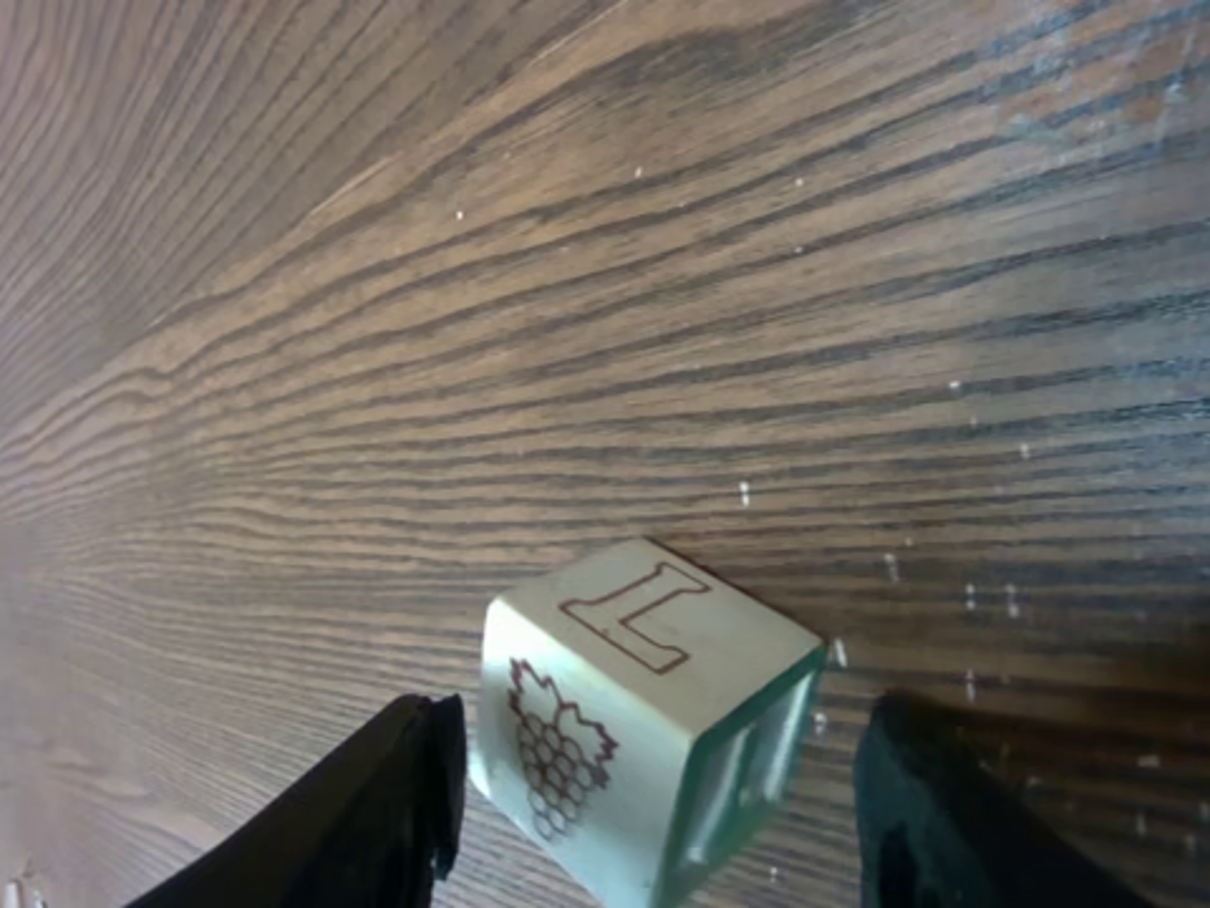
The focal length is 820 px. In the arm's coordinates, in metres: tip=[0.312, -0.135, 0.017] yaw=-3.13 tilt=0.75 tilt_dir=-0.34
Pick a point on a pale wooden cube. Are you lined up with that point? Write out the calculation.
Pale wooden cube: at (646, 669)
Where the gripper would land if lowered vertically: (622, 747)
Error right in the picture: about 0.004 m
Error up in the picture: about 0.012 m
Picture right, in the arm's axes = (cos(yaw), sin(yaw)) = (cos(-3.13), sin(-3.13)) = (-1.000, -0.012)
Picture up, in the arm's axes = (-sin(yaw), cos(yaw)) = (0.012, -1.000)
Move = error right * picture right + error up * picture up = 0.004 * (-1.000, -0.012) + 0.012 * (0.012, -1.000) = (-0.004, -0.012) m
Goal = tip + move = (0.312, -0.135) + (-0.004, -0.012) = (0.308, -0.147) m
Distance to move = sqrt((-0.004)^2 + (-0.012)^2) = 0.013 m
Lined up (within 0.02 m)? 0.013 < 0.02, so yes
